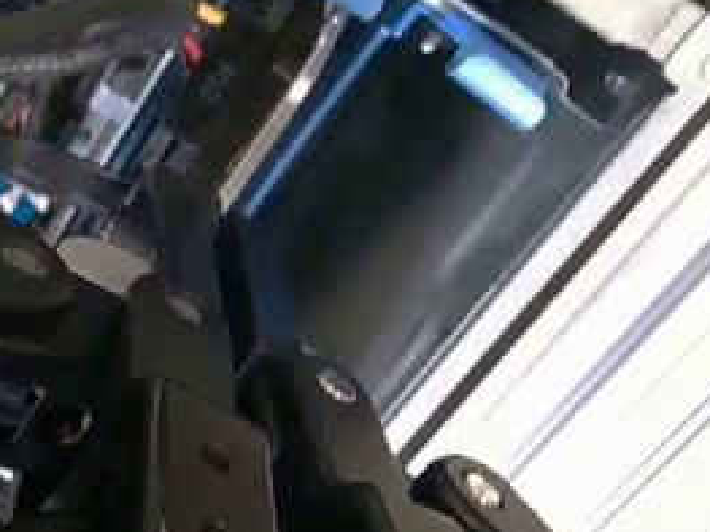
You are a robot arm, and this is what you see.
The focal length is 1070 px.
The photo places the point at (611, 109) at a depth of 0.19 m.
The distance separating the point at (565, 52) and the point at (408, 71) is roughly 0.14 m.
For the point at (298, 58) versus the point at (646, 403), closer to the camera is the point at (298, 58).
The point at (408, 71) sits 0.32 m from the camera.
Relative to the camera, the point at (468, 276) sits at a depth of 0.21 m.
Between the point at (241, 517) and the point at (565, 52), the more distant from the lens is the point at (565, 52).
